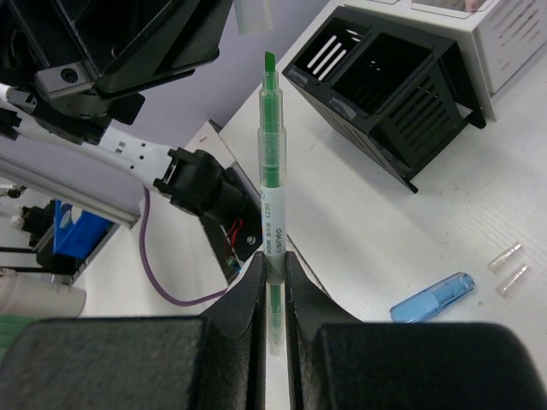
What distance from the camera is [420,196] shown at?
38.6 cm

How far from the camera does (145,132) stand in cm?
72.9

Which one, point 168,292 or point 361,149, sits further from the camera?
point 168,292

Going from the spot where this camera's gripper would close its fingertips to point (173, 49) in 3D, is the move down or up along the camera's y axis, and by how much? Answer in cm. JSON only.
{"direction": "up", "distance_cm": 8.0}

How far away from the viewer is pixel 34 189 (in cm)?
66.3

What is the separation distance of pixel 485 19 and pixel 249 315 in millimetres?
319

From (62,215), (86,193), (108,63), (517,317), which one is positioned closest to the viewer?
(108,63)

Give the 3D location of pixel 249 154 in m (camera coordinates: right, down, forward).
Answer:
(-0.057, -0.105, 0.630)

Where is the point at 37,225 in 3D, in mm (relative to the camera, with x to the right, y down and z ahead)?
(-982, 60, 1342)

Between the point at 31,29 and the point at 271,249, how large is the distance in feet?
0.418

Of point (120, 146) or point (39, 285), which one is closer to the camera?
point (120, 146)

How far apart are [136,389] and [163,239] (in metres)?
0.710

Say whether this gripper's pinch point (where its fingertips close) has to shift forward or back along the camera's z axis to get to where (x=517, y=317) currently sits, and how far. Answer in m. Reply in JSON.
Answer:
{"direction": "forward", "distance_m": 0.135}

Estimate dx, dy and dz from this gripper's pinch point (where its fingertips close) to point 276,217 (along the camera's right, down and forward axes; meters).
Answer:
(0.000, -0.015, -0.020)

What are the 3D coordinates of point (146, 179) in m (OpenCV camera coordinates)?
(-0.180, -0.041, 0.452)

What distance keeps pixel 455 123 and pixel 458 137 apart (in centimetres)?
2.8

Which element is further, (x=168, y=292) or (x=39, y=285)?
(x=39, y=285)

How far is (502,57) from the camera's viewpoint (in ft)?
1.055

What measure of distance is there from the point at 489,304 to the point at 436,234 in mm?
85

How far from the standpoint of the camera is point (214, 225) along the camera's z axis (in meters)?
0.606

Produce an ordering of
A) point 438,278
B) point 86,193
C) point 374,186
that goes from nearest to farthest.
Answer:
point 438,278, point 374,186, point 86,193

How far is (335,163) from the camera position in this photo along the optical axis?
0.488 m

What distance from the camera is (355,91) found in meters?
0.375

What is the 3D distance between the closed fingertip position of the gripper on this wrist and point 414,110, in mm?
242

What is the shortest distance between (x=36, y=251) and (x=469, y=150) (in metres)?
1.655

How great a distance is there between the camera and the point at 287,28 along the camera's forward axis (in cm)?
72.0

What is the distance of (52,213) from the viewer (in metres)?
1.382
